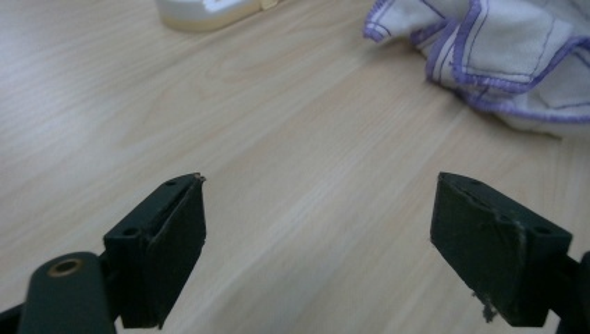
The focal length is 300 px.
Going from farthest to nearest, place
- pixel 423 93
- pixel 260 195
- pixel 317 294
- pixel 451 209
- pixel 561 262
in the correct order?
pixel 423 93 → pixel 260 195 → pixel 317 294 → pixel 451 209 → pixel 561 262

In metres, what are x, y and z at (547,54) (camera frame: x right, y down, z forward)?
(0.145, -0.065, 0.172)

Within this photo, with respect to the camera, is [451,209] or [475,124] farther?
[475,124]

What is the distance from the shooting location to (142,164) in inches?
6.46

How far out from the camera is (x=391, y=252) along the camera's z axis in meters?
0.142

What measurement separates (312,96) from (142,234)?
0.526ft

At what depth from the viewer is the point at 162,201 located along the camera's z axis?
0.252 ft

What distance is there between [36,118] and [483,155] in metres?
0.271

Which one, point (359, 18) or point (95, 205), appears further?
point (359, 18)

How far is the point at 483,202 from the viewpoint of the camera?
0.074 meters

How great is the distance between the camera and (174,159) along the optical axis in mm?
167

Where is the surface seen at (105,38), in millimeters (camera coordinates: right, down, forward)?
(-148, -101, 234)

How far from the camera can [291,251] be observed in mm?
140

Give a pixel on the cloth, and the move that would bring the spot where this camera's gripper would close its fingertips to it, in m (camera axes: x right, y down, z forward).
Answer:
[501, 48], offset (0.115, -0.080, 0.067)

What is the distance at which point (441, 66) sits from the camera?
0.210 m

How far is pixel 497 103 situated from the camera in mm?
192

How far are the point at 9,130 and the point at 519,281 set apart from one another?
0.800ft

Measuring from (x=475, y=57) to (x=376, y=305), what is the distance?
16.2 centimetres
